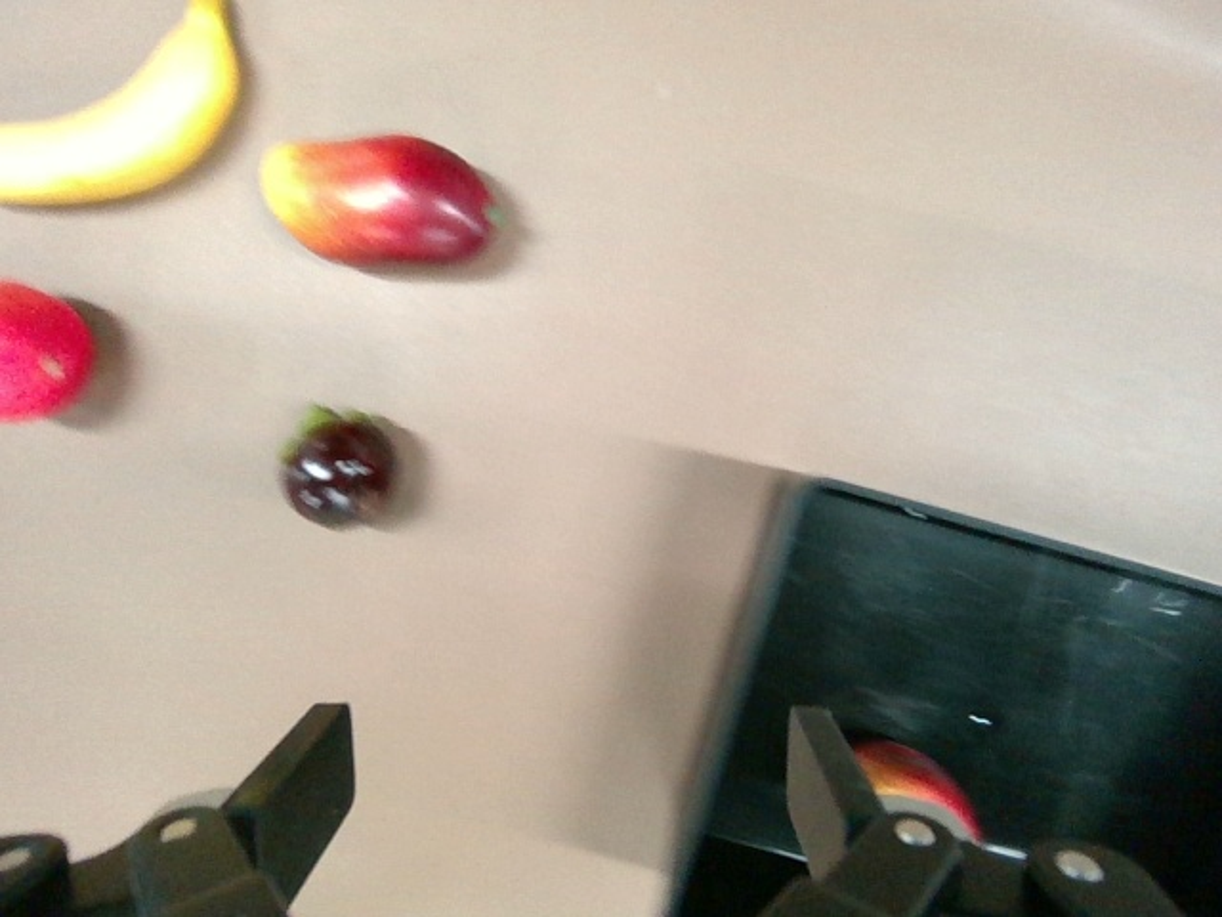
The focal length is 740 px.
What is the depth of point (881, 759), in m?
0.41
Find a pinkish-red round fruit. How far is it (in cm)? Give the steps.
Position in the image: (37, 352)
Edges: (48, 295), (48, 415)
Apparent span = 415 - 295 = 120 px
Real span ≈ 6.5 cm
Distance from the camera = focal length × real span / apparent span = 740 × 6.5 / 120 = 40.1 cm
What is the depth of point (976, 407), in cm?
40.1
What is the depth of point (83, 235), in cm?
42.7
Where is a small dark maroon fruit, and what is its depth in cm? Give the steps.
Position in the image: (338, 469)
Edges: (307, 516), (371, 419)
Apparent span = √((371 - 307)² + (516 - 419)²) = 116 px
Real span ≈ 6.1 cm
Distance from the camera = focal length × real span / apparent span = 740 × 6.1 / 116 = 38.9 cm
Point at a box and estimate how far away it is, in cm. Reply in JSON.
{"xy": [1033, 631], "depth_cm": 41.1}
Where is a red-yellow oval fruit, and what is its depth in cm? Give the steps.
Position in the image: (379, 195)
Edges: (268, 204), (494, 198)
Apparent span = √((494 - 268)² + (204 - 198)²) = 226 px
Real span ≈ 11.4 cm
Distance from the camera = focal length × real span / apparent span = 740 × 11.4 / 226 = 37.3 cm
